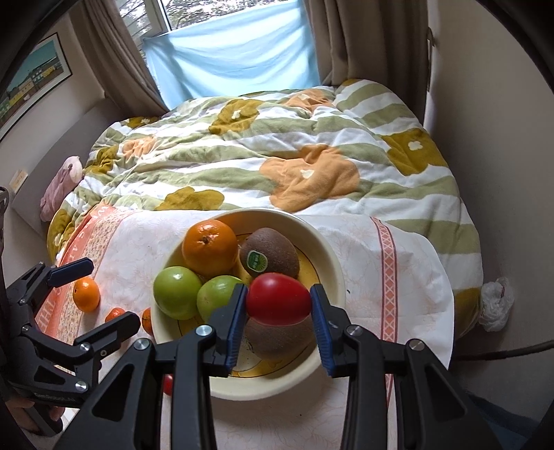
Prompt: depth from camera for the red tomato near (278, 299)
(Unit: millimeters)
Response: ~100 mm

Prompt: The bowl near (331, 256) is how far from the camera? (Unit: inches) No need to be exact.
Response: ~8 in

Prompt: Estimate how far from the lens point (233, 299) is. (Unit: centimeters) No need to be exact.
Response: ~10 cm

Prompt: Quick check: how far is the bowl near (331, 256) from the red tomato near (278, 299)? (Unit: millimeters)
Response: ~105 mm

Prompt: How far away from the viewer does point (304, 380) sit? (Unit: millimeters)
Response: ~163 mm

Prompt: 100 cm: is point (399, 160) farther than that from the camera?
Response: no

